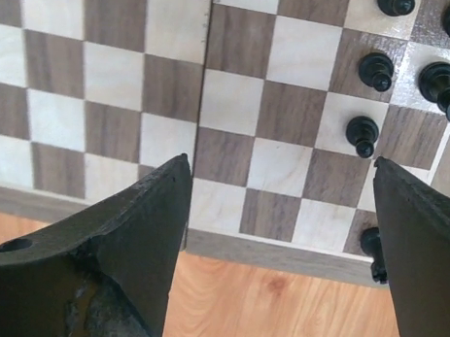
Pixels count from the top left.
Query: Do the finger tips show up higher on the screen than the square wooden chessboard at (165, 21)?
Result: no
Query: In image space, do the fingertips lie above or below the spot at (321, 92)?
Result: below
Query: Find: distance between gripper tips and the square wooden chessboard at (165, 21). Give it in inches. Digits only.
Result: 3.5
